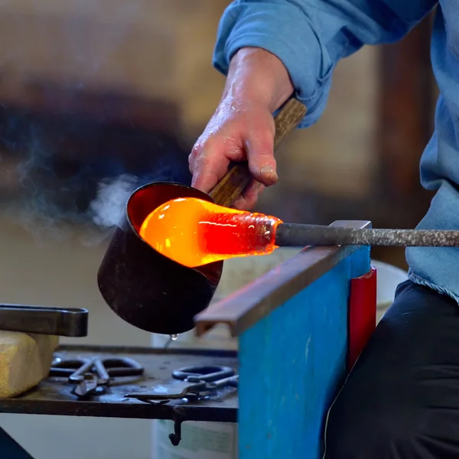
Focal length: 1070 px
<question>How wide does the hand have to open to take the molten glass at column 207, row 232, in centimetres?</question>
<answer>~6.4 centimetres</answer>
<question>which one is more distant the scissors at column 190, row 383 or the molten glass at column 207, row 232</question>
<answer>The scissors</answer>
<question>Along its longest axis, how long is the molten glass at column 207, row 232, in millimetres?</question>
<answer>~140 millimetres</answer>
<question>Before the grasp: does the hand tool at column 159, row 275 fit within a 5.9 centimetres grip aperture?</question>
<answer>No</answer>
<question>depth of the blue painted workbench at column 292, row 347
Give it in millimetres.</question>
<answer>~918 millimetres</answer>
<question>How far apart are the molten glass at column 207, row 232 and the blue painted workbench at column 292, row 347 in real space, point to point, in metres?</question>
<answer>~0.220 metres</answer>
